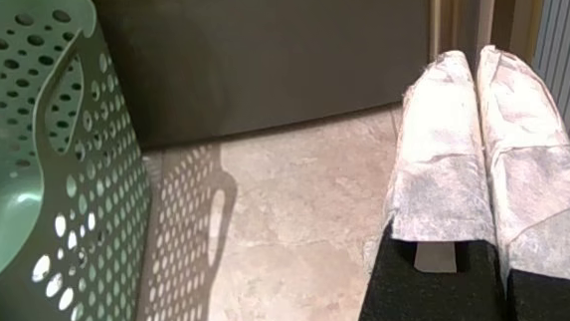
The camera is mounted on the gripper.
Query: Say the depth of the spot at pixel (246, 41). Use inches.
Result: Maybe 31.5 inches.
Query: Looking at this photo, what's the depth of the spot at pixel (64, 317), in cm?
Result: Roughly 62.8 centimetres from the viewpoint.
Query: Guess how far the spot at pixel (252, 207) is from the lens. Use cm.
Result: It's about 88.3 centimetres away.
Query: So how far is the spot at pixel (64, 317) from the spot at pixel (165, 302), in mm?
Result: Close to 206 millimetres.
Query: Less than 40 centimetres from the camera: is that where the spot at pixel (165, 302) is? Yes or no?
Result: no
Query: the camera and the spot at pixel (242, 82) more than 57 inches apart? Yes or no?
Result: no
